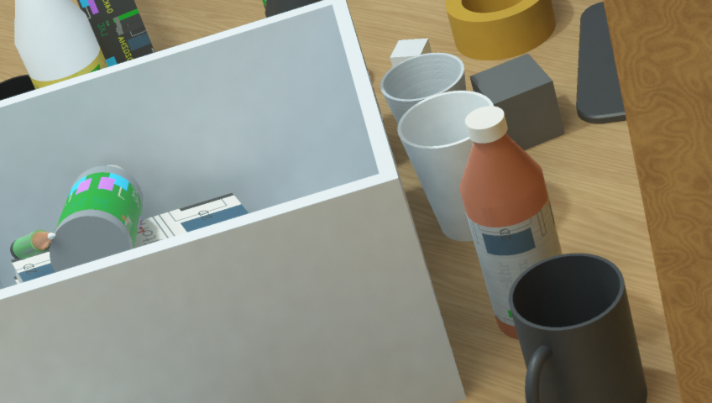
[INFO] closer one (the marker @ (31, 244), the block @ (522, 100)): The marker
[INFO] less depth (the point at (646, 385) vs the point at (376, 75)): The point at (646, 385)
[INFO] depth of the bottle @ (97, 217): 117 cm
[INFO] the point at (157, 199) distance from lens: 138 cm
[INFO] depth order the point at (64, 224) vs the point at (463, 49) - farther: The point at (463, 49)
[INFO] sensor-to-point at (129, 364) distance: 112 cm
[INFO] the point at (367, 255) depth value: 109 cm
